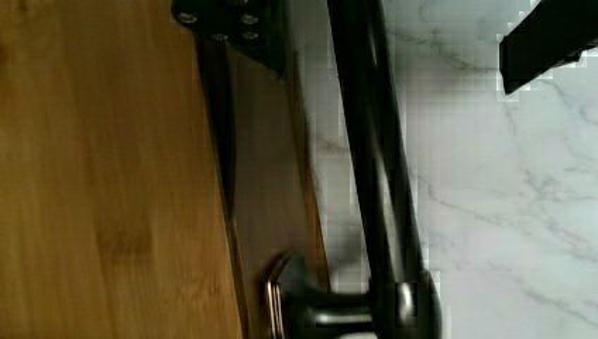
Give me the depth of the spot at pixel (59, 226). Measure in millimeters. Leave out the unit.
156
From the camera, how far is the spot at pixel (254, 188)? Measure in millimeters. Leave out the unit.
173
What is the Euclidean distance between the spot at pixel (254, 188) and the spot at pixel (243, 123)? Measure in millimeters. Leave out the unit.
26
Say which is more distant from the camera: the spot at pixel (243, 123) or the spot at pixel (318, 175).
spot at pixel (318, 175)
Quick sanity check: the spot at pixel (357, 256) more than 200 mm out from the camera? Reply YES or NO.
YES
